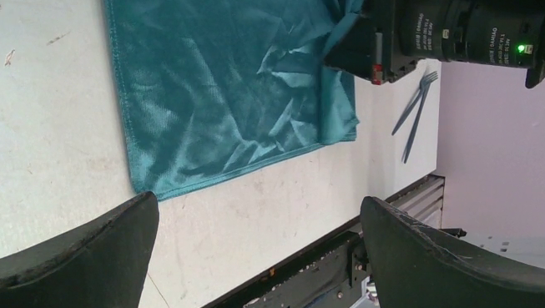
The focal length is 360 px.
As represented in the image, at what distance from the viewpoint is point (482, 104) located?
75.5 centimetres

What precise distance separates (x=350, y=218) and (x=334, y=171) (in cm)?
9.6

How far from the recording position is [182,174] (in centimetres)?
32.2

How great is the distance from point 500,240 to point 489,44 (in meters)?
0.306

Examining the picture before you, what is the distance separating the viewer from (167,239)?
0.323 meters

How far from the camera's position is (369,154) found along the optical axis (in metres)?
0.578

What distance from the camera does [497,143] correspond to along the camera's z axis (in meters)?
0.753

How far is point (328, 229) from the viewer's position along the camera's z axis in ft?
1.699

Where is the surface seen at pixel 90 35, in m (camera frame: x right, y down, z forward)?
(-0.132, -0.086, 0.256)

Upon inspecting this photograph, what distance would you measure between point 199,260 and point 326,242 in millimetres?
230

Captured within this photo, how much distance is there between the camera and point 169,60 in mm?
303

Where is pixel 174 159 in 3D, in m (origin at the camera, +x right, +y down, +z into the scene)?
(-0.087, 0.005, 0.314)

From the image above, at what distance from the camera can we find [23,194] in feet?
0.772

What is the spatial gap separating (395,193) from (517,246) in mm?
240

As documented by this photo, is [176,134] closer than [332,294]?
Yes

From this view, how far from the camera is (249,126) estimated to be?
378 mm

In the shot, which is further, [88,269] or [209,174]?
[209,174]

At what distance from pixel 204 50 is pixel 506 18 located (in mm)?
238

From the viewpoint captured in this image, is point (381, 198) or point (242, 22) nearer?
point (242, 22)

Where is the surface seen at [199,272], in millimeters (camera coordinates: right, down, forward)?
(-73, 118, 353)

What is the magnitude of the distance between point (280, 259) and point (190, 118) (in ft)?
0.725

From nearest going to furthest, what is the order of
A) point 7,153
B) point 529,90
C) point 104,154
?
1. point 7,153
2. point 104,154
3. point 529,90

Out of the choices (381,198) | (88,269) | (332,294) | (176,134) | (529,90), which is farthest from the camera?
(529,90)
